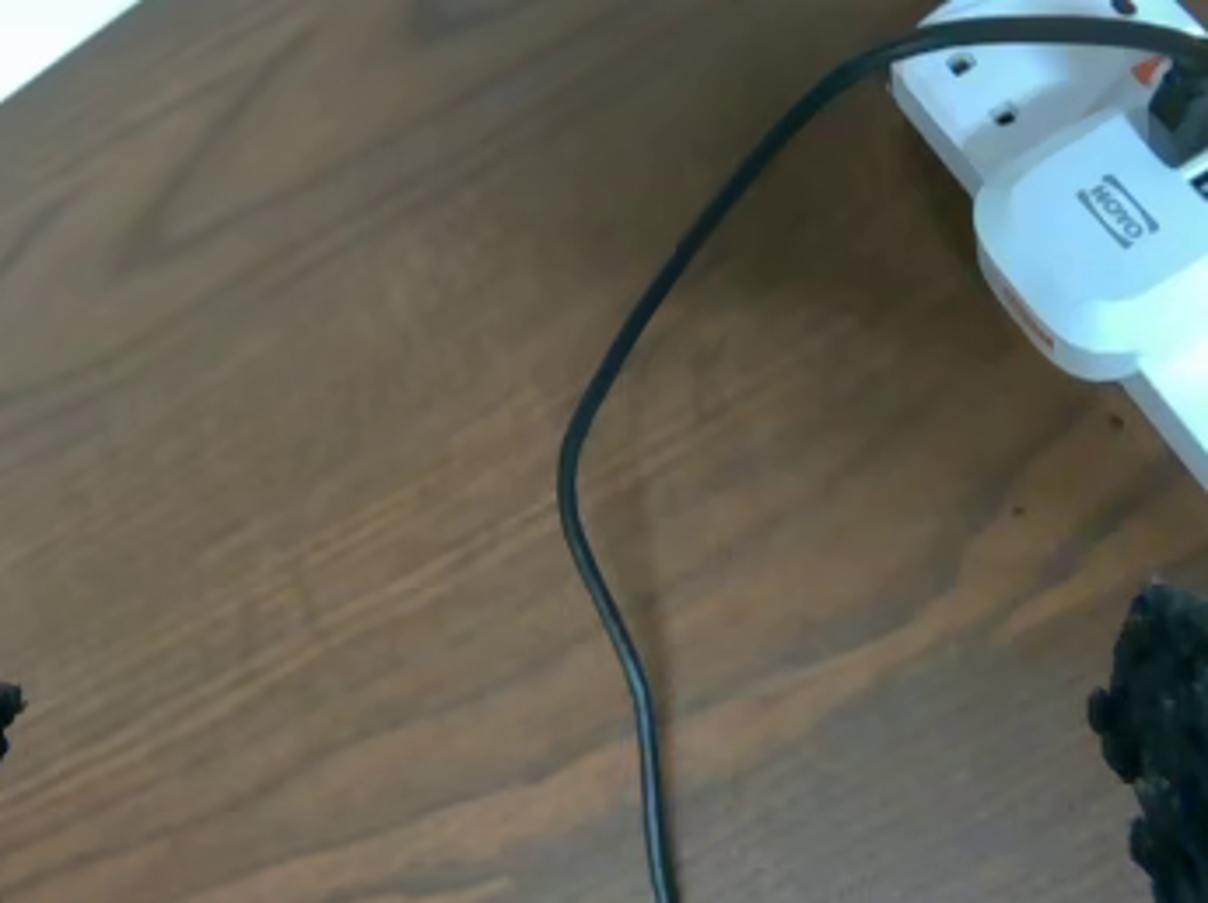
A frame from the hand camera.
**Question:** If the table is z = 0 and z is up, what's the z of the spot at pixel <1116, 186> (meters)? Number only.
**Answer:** 0.060

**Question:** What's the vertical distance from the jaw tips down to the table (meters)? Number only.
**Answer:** 0.215

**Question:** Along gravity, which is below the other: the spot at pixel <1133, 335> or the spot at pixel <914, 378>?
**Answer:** spot at pixel <914, 378>

